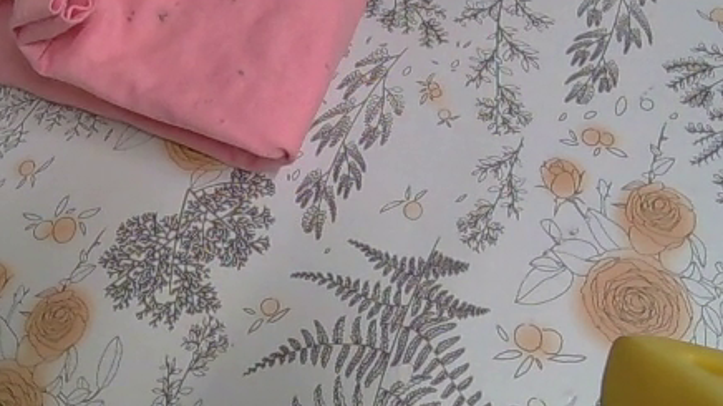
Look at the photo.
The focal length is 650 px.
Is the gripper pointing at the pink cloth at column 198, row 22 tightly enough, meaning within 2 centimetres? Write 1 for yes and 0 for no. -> 0
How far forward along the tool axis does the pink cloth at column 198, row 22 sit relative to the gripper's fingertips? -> 23.0 centimetres
